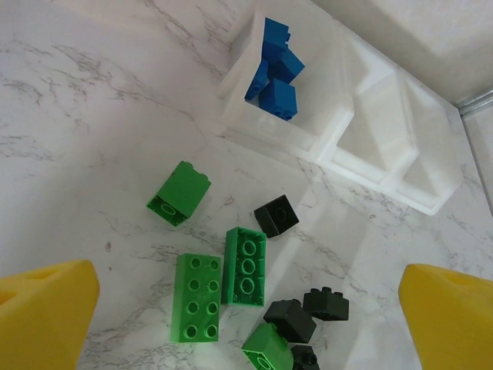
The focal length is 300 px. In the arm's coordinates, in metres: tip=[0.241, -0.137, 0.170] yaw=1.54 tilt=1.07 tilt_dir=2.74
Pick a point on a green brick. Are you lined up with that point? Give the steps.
Green brick: pixel (175, 202)
Going straight down, the gripper lands at: (125, 302)
Error right in the picture ≈ 0.018 m
Error up in the picture ≈ 0.072 m
Picture right, in the arm's axes = (cos(yaw), sin(yaw)) = (cos(1.54), sin(1.54)) = (0.031, 1.000)
Picture up, in the arm's axes = (-sin(yaw), cos(yaw)) = (-1.000, 0.031)
Move = error right × picture right + error up × picture up = 0.018 × (0.031, 1.000) + 0.072 × (-1.000, 0.031) = (-0.071, 0.020) m
Goal = tip + move = (0.241, -0.137) + (-0.071, 0.020) = (0.170, -0.117) m
Distance to move = √((-0.071)² + 0.020²) = 0.074 m
Lined up (within 0.02 m)? 0.074 ≥ 0.02, so no
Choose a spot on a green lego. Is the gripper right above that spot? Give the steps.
Green lego: pixel (243, 274)
Going straight down, the gripper lands at: (125, 302)
Error right in the picture ≈ 0.090 m
Error up in the picture ≈ 0.027 m
Picture right, in the arm's axes = (cos(yaw), sin(yaw)) = (cos(1.54), sin(1.54)) = (0.031, 1.000)
Picture up, in the arm's axes = (-sin(yaw), cos(yaw)) = (-1.000, 0.031)
Move = error right × picture right + error up × picture up = 0.090 × (0.031, 1.000) + 0.027 × (-1.000, 0.031) = (-0.024, 0.091) m
Goal = tip + move = (0.241, -0.137) + (-0.024, 0.091) = (0.217, -0.046) m
Distance to move = √((-0.024)² + 0.091²) = 0.094 m
Lined up (within 0.02 m)? 0.094 ≥ 0.02, so no
